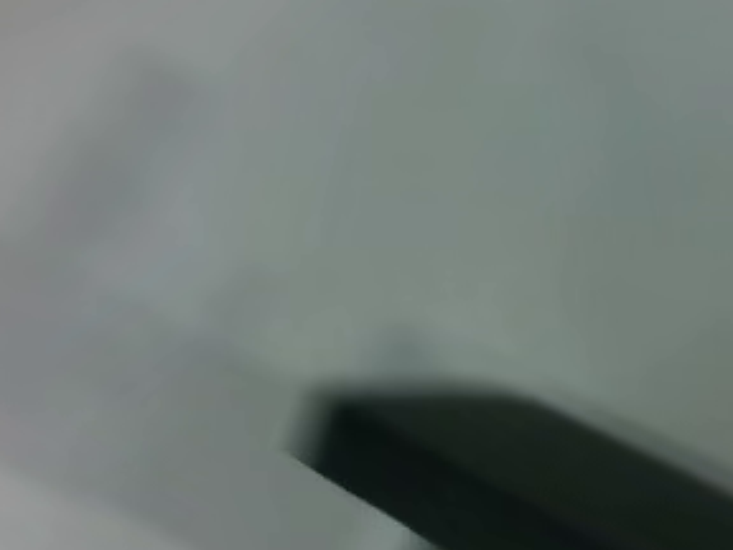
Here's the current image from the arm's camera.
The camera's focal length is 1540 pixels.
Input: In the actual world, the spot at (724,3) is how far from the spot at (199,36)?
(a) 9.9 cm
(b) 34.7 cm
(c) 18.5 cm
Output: (c) 18.5 cm
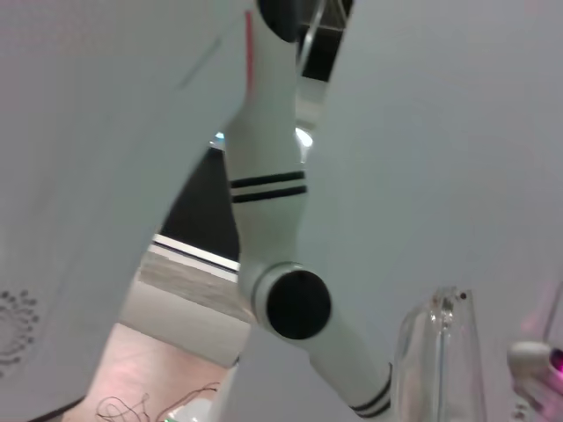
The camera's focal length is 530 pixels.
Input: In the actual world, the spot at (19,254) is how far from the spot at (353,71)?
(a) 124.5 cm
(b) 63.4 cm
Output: (b) 63.4 cm
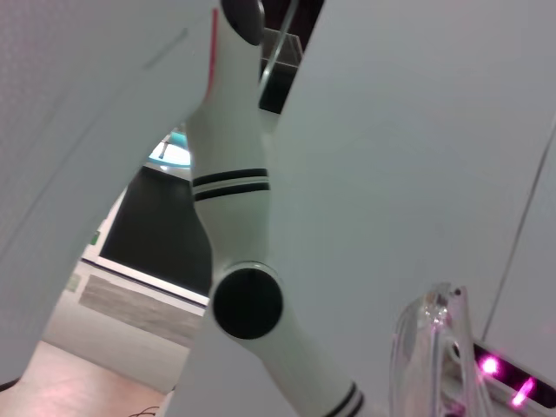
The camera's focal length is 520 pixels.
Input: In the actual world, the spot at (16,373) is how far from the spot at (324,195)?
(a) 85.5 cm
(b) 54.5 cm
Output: (b) 54.5 cm
